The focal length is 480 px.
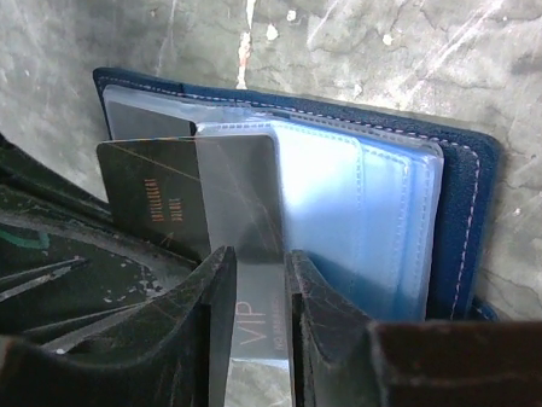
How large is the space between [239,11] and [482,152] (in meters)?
0.079

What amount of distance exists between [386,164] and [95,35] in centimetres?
13.9

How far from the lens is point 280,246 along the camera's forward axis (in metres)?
0.150

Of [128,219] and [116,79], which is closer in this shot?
[128,219]

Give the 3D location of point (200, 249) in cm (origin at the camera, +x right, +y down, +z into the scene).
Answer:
(-2.3, 1.5, 15.7)

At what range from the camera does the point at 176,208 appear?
15.1cm

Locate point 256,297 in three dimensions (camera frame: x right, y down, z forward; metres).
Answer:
(-0.005, 0.032, 0.162)

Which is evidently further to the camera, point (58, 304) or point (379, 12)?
point (58, 304)

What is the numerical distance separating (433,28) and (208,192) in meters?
0.079

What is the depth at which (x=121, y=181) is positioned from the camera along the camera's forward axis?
0.483 ft

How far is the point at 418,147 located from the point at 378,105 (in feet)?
0.053

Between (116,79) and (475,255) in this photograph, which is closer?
(475,255)

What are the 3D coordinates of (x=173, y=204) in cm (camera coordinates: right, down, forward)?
(-3.1, 0.0, 15.0)

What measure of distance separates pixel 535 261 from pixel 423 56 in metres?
0.053

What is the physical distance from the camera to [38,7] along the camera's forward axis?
0.705 feet

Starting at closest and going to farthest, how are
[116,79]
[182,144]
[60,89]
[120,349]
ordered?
1. [120,349]
2. [182,144]
3. [116,79]
4. [60,89]

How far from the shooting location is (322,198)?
0.432 feet

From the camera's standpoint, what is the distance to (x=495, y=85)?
9.7 cm

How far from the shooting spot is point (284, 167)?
137mm

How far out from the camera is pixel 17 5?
22.8 cm

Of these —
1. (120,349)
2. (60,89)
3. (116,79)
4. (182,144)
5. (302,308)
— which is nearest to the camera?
(120,349)

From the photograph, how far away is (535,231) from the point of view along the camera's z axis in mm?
103

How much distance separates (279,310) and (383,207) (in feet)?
0.207
